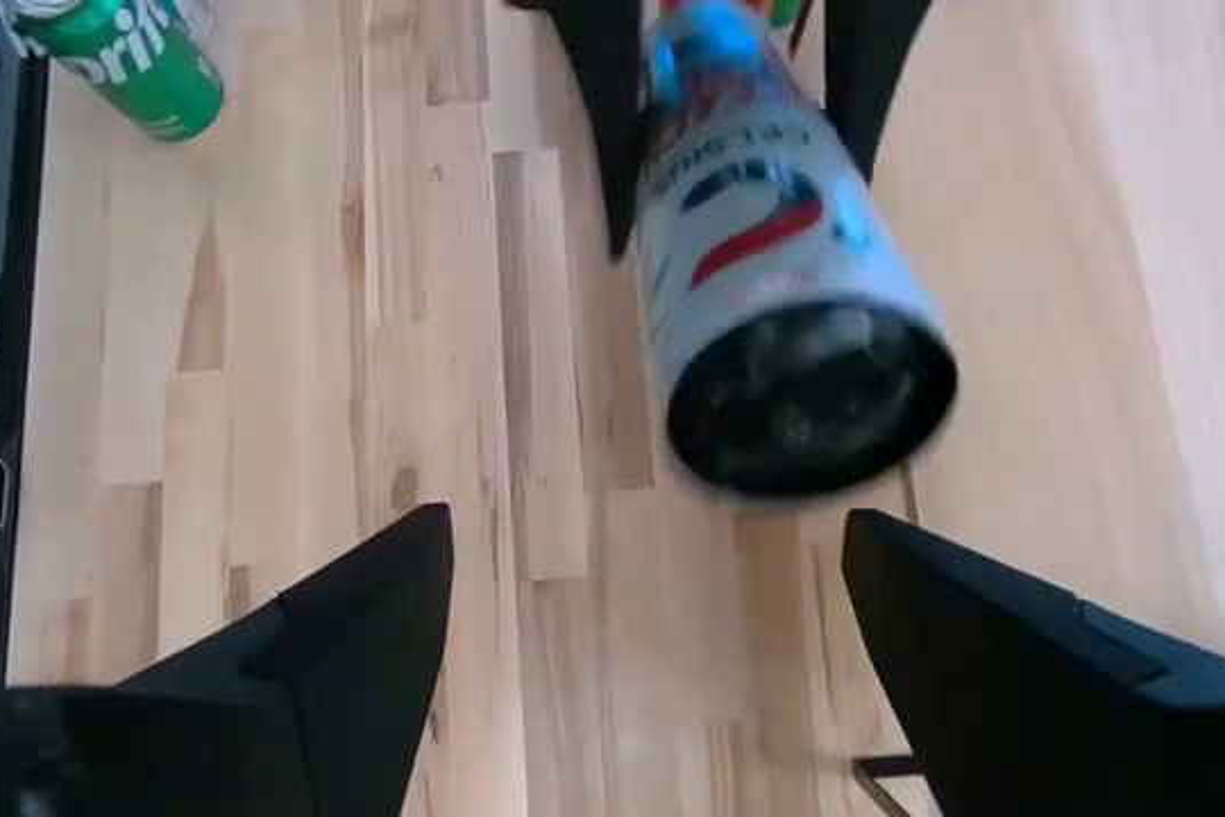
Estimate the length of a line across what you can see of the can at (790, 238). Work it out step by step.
Physical span ≈ 4.6 cm
Edges: (646, 286), (876, 210)
Apparent span = sqrt((876 - 646)^2 + (286 - 210)^2) = 242 px
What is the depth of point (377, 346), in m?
0.473
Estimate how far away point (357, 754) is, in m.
0.071
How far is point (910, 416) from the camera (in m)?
0.130
